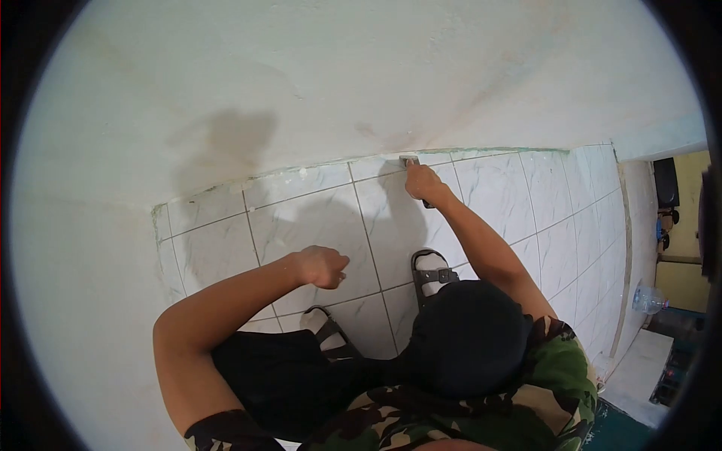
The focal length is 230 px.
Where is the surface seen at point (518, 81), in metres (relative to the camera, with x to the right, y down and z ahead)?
(0.258, -0.242, 0.271)

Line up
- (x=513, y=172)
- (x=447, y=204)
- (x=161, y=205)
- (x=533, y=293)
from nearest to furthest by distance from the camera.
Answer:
(x=533, y=293) < (x=447, y=204) < (x=161, y=205) < (x=513, y=172)

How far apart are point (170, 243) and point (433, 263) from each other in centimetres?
78.2

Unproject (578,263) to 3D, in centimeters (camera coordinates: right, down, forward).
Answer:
(95.8, 17.6, 69.4)

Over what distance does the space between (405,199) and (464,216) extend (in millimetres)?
231

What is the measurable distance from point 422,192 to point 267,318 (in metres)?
0.52

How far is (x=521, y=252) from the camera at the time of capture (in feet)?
2.13

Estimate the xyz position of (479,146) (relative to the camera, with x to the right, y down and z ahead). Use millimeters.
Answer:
(355, -244, 636)

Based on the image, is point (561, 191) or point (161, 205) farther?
point (561, 191)

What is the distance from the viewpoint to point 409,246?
60.4cm

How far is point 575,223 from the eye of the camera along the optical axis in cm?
68.9

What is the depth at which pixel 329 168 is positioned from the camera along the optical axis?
0.58 metres

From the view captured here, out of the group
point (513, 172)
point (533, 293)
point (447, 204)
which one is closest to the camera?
point (533, 293)

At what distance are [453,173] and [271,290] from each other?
22.00 inches

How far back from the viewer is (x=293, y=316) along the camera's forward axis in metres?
0.57

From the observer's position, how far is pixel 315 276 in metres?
0.36

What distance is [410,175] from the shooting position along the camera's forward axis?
49.1cm

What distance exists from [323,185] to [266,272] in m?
0.33

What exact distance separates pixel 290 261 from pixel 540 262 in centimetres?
82.3

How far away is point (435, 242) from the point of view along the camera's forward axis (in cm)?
61.3

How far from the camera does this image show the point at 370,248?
1.955 ft
